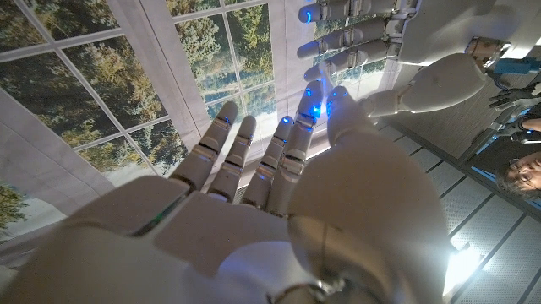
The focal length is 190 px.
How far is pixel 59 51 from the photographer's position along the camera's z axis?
35.7 cm

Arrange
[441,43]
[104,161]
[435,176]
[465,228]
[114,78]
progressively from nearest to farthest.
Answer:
[441,43], [114,78], [104,161], [465,228], [435,176]

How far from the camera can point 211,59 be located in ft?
1.600

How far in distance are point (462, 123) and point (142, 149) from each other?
2.216m

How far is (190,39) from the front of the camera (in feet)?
1.450

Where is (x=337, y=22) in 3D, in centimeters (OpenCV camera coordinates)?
(20.0, -39.7, 59.5)

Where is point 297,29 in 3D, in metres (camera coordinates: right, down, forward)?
(0.066, -0.344, 0.547)

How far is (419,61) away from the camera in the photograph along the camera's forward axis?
0.192m

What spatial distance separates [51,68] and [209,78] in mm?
295

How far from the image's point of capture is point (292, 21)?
52.7 centimetres

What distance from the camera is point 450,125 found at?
1658 mm

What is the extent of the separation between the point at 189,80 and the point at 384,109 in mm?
469

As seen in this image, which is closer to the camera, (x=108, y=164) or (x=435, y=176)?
(x=108, y=164)

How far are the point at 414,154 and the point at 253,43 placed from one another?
6.405ft

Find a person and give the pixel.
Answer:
(520, 172)

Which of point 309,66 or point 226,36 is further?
point 309,66

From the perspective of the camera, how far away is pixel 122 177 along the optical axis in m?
0.569

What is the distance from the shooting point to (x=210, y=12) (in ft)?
1.411
